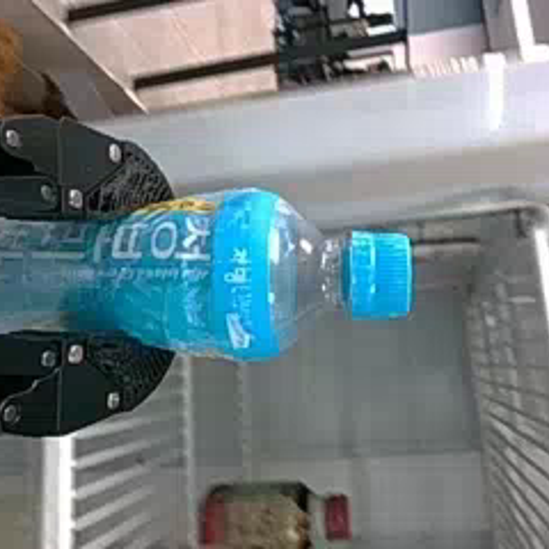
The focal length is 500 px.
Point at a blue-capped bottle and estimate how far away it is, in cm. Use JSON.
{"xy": [195, 291], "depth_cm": 13.3}
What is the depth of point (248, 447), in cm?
59.6
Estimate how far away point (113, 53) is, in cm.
136.6
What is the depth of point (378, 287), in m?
0.17
